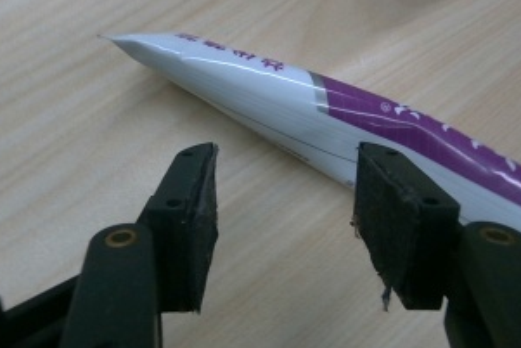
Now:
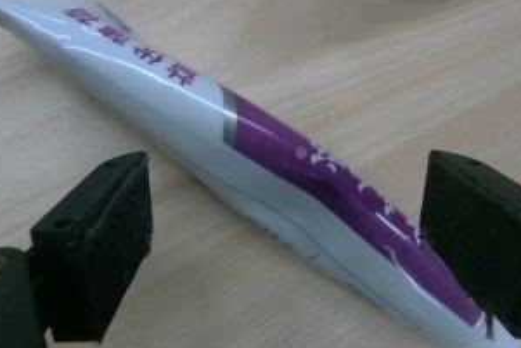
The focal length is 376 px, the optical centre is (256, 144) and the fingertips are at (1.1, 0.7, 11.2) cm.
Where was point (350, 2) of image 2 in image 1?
out of view
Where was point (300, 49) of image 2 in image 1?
[354, 41]
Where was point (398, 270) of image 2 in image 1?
[496, 196]
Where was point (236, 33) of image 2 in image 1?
[297, 41]
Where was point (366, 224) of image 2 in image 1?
[457, 159]
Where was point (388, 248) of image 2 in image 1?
[481, 177]
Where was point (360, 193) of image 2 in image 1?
[446, 132]
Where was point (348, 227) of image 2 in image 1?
[440, 165]
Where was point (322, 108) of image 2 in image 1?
[387, 85]
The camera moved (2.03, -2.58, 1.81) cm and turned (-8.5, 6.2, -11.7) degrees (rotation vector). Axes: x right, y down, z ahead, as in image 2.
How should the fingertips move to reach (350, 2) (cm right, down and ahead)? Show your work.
Same point in image 1: out of view, so can't triangulate
Depth by eye ≈ 15.5 cm
Right of the camera = (x - centre x) × depth / focal length = (350 - 256) × 15.5 / 376 = 3.9 cm
Down from the camera = (y - centre y) × depth / focal length = (2 - 144) × 15.5 / 376 = -5.9 cm
Offset = (right, down, depth) - fingertips = (3.9, -5.9, 15.5) - (1.1, 0.7, 11.2) = (2.8, -6.6, 4.3) cm
Between the fingers? no
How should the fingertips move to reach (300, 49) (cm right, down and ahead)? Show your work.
Same point in image 1: (354, 41)
Lens distortion: small
Without the rotation = (354, 41) rotated by (8.5, -6.2, 11.7) degrees = (340, 1)
Parallax in y = 1 - 49 = -48 px
Pixels from centre = 1 - 144 = -143 px
Depth = (focal length × move down - pixels from centre × move ahead) / parallax = (376 × (-2.58) - (-143) × 1.81) / (-48) = (-970.08 - (-258.83)) / (-48) = -711.25 / (-48) = 14.8 cm
Right of the camera = (x - centre x) × depth / focal length = (300 - 256) × 14.8 / 376 = 1.7 cm
Down from the camera = (y - centre y) × depth / focal length = (49 - 144) × 14.8 / 376 = -3.7 cm
Offset = (right, down, depth) - fingertips = (1.7, -3.7, 14.8) - (1.1, 0.7, 11.2) = (0.6, -4.4, 3.6) cm
Between the fingers? no
